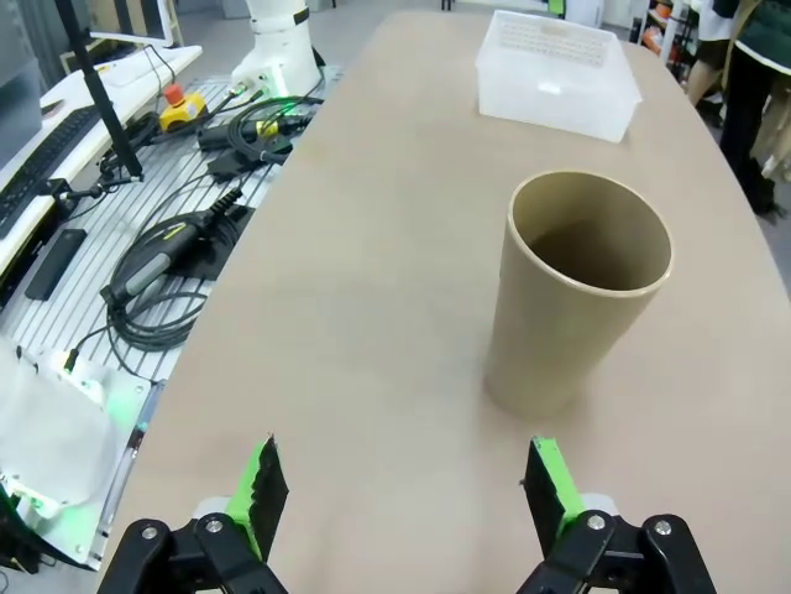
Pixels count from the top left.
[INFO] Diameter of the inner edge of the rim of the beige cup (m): 0.081 meters
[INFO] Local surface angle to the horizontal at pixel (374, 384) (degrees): 0°
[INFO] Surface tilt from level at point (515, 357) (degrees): 86°
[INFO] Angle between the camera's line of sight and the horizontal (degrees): 53°
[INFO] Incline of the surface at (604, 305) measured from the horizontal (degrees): 87°
